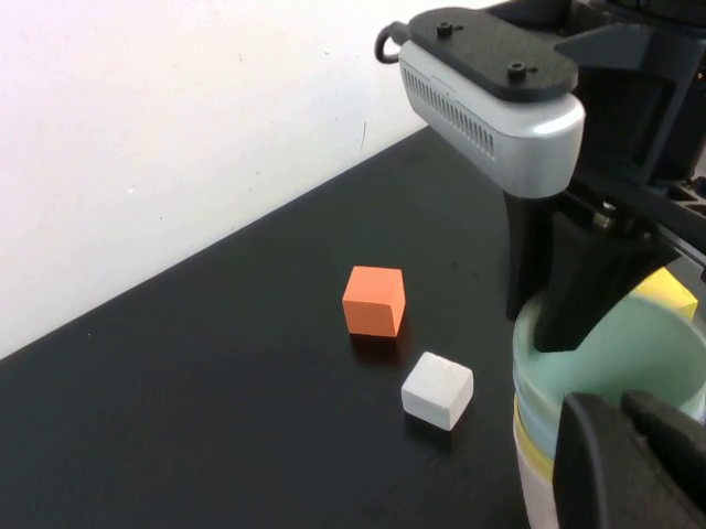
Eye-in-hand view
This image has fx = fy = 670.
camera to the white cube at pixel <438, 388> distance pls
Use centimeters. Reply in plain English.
The white cube at pixel <438, 388> lies at roughly 41.8 cm from the camera.

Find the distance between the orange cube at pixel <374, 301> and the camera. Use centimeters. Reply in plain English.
The z-distance from the camera to the orange cube at pixel <374, 301> is 46.7 cm.

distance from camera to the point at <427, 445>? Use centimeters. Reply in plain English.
The point at <427, 445> has a depth from the camera of 42.0 cm.

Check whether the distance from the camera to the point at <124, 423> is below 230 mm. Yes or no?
No

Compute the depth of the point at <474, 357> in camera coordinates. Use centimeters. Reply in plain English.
The range from the camera to the point at <474, 357> is 46.7 cm.

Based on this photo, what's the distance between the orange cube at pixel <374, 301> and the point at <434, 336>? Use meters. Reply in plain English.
The 3D distance between the orange cube at pixel <374, 301> and the point at <434, 336> comes to 0.055 m.

